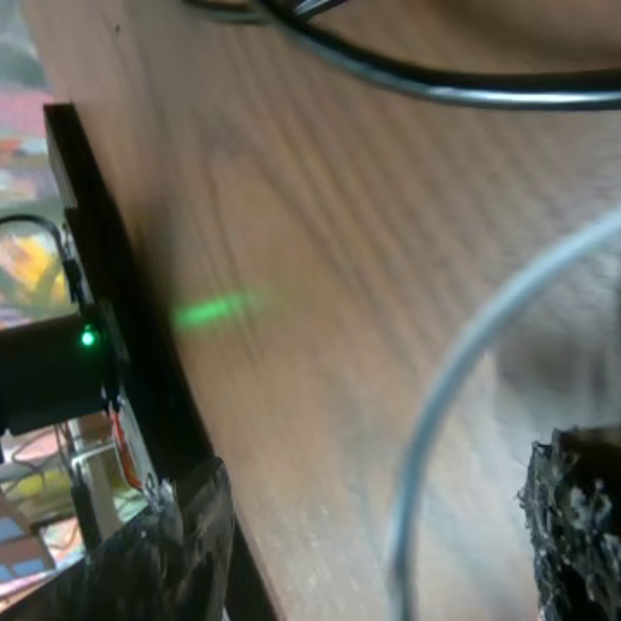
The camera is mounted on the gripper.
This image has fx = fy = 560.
Measured from the fingertips, the green light seen at x=87, y=338 is 28.1 centimeters away.
